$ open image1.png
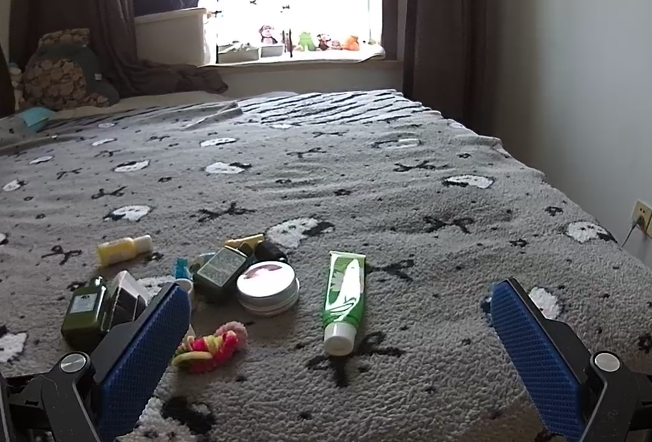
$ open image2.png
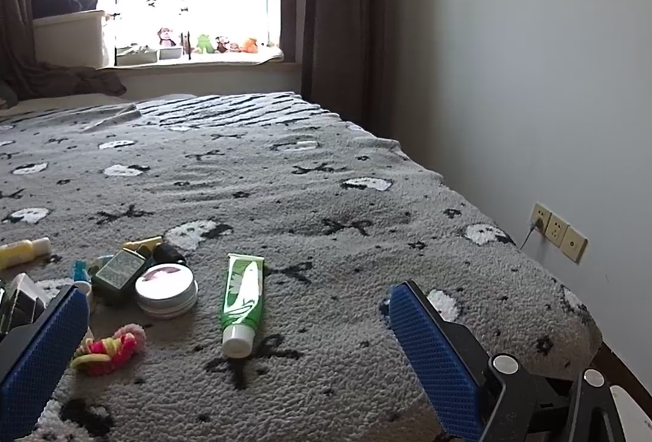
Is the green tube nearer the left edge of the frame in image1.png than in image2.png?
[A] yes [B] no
B
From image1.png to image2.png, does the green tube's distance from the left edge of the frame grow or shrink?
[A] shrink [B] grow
A
